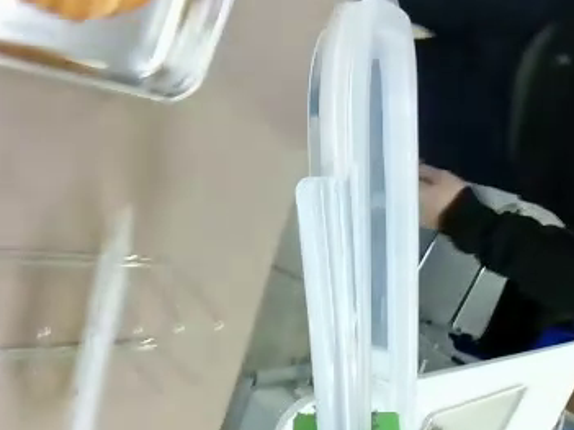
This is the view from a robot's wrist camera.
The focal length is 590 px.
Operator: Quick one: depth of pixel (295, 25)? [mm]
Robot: ~529 mm
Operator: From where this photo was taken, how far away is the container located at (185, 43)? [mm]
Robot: ~470 mm
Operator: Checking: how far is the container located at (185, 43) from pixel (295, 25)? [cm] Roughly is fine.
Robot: ~11 cm
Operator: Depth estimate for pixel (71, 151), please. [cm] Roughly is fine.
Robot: ~45 cm
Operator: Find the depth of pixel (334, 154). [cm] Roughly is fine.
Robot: ~12 cm
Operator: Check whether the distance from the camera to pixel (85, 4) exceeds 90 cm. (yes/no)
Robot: no
